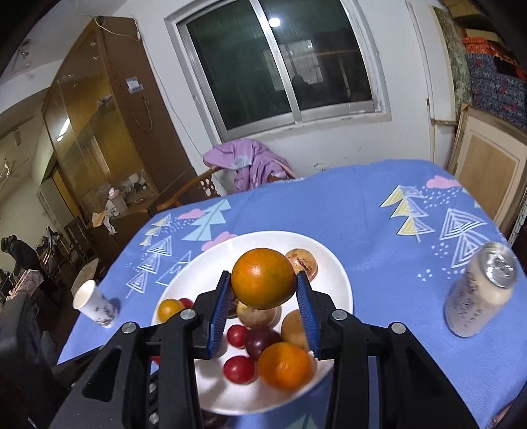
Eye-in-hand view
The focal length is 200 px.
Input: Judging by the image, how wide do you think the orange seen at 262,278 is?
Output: Approximately 0.037 meters.
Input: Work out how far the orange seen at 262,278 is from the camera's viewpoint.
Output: The orange seen at 262,278 sits about 0.103 meters away.
